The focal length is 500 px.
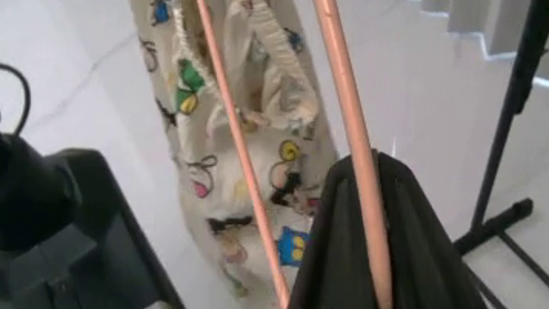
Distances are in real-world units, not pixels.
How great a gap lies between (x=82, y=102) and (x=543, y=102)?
1469 mm

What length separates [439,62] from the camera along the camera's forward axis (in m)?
1.623

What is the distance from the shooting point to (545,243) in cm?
115.8

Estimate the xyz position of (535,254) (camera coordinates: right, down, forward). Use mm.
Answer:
(645, 244, 1145)

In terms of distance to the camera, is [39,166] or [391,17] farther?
[391,17]

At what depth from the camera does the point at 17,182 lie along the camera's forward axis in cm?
42.7

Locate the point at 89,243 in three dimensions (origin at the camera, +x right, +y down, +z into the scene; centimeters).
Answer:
(-16.2, 8.0, 45.6)

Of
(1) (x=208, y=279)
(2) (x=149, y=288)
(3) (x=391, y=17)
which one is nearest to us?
(2) (x=149, y=288)

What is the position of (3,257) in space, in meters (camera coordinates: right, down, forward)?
(-0.239, 0.092, 0.461)

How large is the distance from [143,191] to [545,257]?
3.515 feet

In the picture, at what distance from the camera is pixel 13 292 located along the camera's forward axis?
448 mm

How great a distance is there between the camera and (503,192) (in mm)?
1272

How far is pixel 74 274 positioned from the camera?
1.454ft

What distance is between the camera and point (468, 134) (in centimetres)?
141.1

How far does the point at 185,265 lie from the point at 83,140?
1.939 feet

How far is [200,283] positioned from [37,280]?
794mm

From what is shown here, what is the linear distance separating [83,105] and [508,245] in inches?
53.49

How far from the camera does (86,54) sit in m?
1.858

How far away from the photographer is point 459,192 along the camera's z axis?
1293 mm

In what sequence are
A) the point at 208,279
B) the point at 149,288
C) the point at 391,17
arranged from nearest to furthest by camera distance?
the point at 149,288 → the point at 208,279 → the point at 391,17

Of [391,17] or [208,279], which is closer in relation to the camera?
[208,279]

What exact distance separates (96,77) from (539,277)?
4.929 feet
